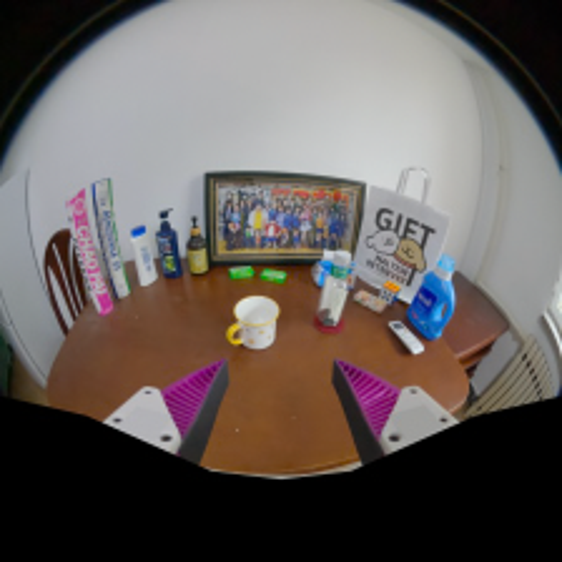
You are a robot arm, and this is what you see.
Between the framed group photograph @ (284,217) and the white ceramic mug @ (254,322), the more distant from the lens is the framed group photograph.
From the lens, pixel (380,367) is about 45.5 centimetres away.
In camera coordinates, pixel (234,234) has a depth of 76.5 centimetres.
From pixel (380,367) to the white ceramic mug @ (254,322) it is 31.4 centimetres.
